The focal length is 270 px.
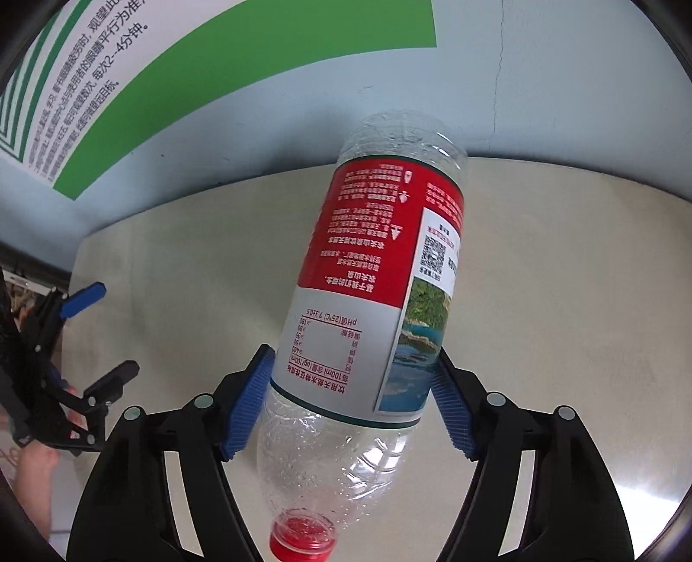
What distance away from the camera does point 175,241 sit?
7.93 inches

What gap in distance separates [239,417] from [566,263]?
0.559ft

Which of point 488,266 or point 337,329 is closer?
point 337,329

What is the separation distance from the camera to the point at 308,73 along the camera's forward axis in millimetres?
125

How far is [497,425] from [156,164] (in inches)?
12.86

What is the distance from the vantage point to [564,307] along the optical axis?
0.11 m

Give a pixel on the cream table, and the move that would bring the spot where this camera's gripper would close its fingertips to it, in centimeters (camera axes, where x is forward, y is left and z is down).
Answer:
(172, 268), offset (6.4, 15.4, -4.8)

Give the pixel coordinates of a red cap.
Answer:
(302,538)

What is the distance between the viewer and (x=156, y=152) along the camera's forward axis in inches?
7.24

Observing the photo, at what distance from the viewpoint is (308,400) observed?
8.0cm

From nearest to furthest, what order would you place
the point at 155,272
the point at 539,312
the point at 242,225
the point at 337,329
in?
the point at 337,329 → the point at 539,312 → the point at 242,225 → the point at 155,272

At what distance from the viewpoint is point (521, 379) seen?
0.10 metres

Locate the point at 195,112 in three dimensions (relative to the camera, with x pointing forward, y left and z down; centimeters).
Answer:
(14.7, 11.8, -13.0)

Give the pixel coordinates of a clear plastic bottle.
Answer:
[376,268]

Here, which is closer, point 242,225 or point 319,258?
point 319,258

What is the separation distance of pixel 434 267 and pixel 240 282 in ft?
0.42

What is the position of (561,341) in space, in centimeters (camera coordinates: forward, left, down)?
(10.3, -11.0, 3.1)

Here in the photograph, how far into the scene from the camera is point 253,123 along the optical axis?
0.548 feet

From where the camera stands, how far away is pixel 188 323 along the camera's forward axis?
17.2cm

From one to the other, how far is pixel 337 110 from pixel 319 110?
1.3cm
